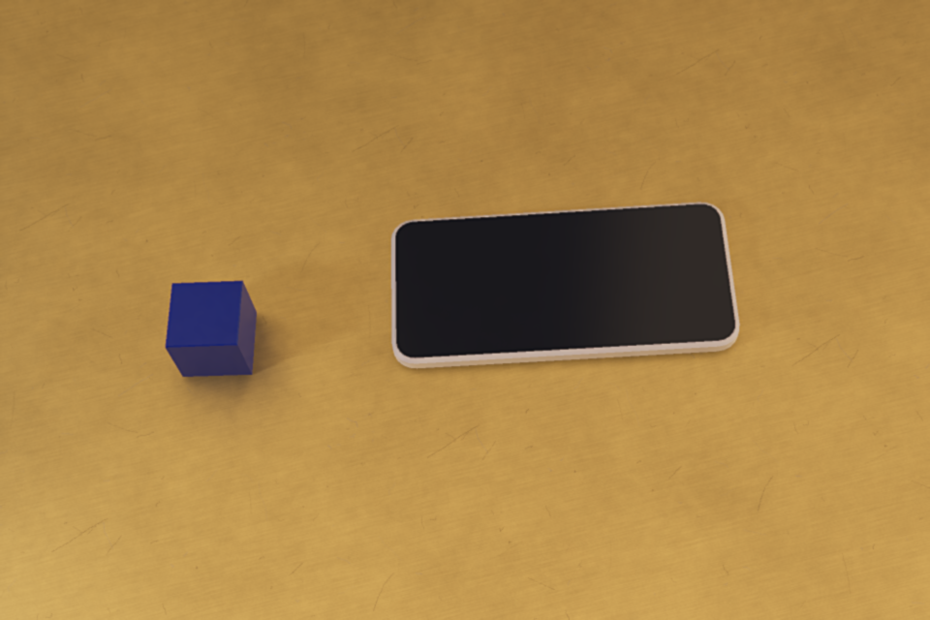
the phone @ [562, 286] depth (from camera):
23.9 in
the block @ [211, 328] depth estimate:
22.9 in
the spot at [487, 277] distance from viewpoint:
24.1 in
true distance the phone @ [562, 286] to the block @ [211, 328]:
6.2 in
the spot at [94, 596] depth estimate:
22.2 in
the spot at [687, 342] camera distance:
23.3 in
